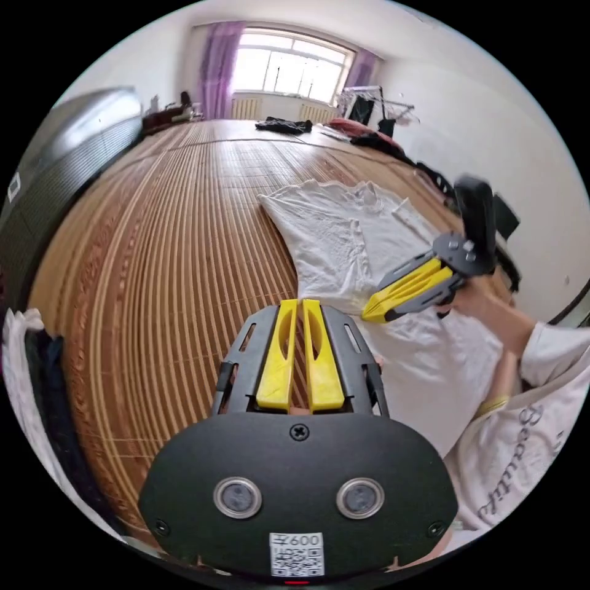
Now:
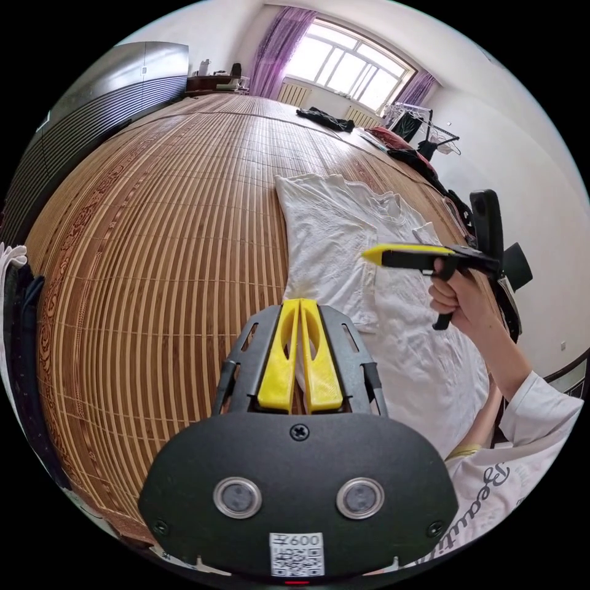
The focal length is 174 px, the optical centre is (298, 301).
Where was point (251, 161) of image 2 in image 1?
[232, 188]
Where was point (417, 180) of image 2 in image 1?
[385, 161]
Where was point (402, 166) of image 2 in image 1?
[367, 151]
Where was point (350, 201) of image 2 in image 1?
[329, 202]
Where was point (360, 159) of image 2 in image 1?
[326, 157]
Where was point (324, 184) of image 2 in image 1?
[302, 193]
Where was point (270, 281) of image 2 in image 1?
[281, 288]
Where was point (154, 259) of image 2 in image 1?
[175, 295]
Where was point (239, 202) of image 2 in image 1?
[234, 228]
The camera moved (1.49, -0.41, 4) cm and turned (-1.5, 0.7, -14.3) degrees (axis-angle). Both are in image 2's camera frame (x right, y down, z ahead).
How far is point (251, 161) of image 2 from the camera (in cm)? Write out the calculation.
In image 1: (232, 188)
Lens distortion: too large to triangulate
Estimated depth ≈ 34.5 cm
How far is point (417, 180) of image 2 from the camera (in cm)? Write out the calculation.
In image 1: (385, 161)
Lens distortion: too large to triangulate
Estimated depth ≈ 81.9 cm
